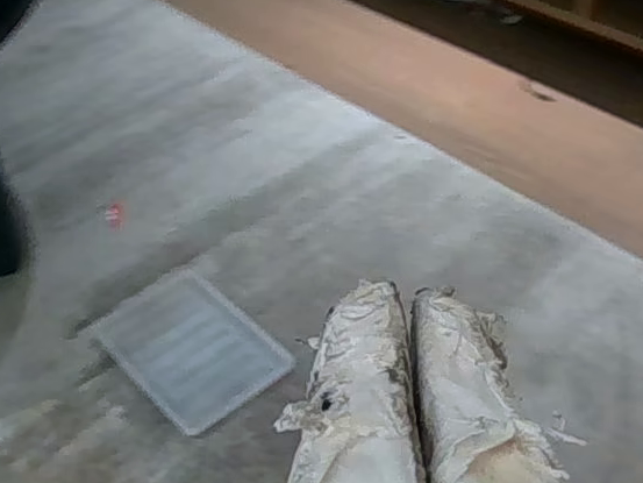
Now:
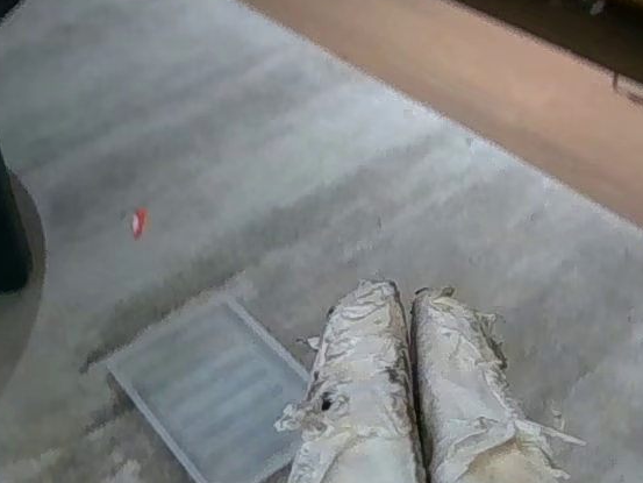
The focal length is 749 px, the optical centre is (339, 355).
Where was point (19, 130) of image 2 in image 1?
[4, 139]
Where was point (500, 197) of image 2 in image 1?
[424, 182]
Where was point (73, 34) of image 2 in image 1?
[48, 53]
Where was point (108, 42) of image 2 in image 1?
[80, 60]
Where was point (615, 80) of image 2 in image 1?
[524, 82]
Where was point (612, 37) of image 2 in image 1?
[521, 46]
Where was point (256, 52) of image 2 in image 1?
[213, 66]
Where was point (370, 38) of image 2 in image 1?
[314, 51]
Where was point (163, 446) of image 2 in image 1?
[142, 392]
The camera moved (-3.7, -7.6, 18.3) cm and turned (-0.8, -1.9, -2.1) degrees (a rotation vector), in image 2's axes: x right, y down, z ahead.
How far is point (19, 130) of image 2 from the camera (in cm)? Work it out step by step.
Match in image 1: (4, 139)
Lens distortion: small
Without the rotation = (4, 139) rotated by (0.8, 1.9, 2.1) degrees = (40, 119)
Parallax in x = 40 - 19 = 21 px
Pixels from centre = 40 - 339 = -299 px
Depth = (focal length · move right - pixels from centre · move ahead) / parallax = (749 · (-3.7) - (-299) · 18.3) / 21 = (-2771.3 - (-5471.7)) / 21 = 2700.4 / 21 = 128.6 cm
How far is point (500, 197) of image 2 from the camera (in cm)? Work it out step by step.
Match in image 1: (424, 182)
Lens distortion: small
Without the rotation = (424, 182) rotated by (0.8, 1.9, 2.1) degrees = (456, 174)
Parallax in x = 456 - 500 = -44 px
Pixels from centre = 456 - 339 = 117 px
Depth = (focal length · move right - pixels from centre · move ahead) / parallax = (749 · (-3.7) - 117 · 18.3) / (-44) = (-2771.3 - 2141.1) / (-44) = -4912.4 / (-44) = 111.6 cm
